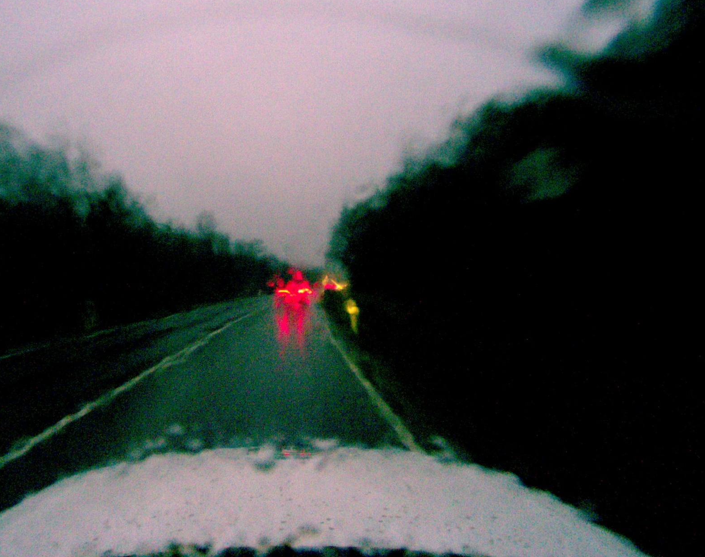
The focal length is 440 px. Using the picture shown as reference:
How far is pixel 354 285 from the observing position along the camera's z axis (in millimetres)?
14856

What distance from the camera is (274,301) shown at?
29845 mm

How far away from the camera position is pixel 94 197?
29527 mm

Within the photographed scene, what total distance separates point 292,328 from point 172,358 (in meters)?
21.0

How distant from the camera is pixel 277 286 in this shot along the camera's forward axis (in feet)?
97.2

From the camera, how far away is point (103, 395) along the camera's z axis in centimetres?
549

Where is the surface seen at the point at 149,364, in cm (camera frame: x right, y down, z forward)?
(-363, 154, 735)

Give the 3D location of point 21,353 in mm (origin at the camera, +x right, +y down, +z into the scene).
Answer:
(-7665, 1736, 9040)

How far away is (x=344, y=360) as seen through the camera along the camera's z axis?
352 inches

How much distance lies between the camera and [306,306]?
29911 mm

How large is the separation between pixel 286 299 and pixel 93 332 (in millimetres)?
16406

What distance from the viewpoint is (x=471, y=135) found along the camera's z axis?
511cm

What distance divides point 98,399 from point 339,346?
20.2 ft

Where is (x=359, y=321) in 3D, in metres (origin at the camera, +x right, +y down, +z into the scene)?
(0.19, 1.45, 15.03)

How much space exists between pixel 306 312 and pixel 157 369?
22317 millimetres

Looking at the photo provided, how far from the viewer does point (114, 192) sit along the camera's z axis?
30212 mm

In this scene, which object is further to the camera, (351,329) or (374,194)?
(374,194)

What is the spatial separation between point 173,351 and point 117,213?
2537cm

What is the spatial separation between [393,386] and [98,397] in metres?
4.36
